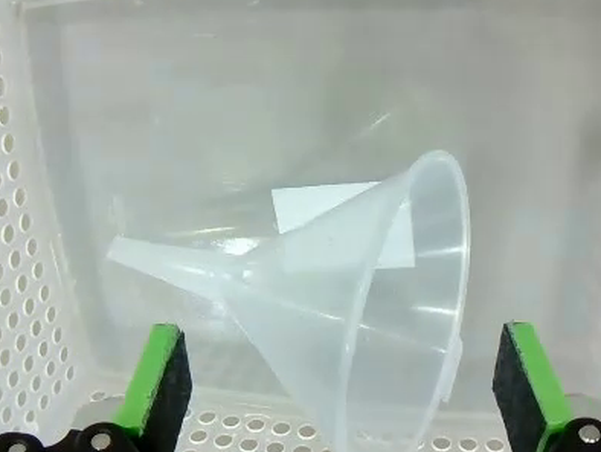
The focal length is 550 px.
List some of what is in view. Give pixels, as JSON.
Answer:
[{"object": "clear funnel", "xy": [366, 307]}]

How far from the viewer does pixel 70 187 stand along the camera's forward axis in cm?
22.6

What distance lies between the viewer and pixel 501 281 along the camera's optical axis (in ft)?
0.67

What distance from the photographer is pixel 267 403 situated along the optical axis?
10.04 inches

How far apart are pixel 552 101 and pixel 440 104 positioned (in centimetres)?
3.9

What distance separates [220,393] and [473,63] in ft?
0.61

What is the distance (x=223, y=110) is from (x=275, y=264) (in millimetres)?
61

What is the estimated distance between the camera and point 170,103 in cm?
20.1

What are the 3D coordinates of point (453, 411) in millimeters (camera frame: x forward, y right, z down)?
(236, 69, 85)

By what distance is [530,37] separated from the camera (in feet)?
0.54

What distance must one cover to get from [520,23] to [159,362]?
14.8 centimetres

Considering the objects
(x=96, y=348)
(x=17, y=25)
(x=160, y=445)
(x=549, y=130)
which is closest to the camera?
(x=160, y=445)

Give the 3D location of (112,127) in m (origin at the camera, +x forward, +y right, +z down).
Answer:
(0.210, -0.075, -0.038)

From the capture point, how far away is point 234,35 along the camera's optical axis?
185 millimetres

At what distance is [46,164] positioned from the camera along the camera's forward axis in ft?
0.73

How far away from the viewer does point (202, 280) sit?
0.733 feet

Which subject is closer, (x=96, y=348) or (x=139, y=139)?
(x=139, y=139)

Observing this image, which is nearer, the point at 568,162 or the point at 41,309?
the point at 568,162
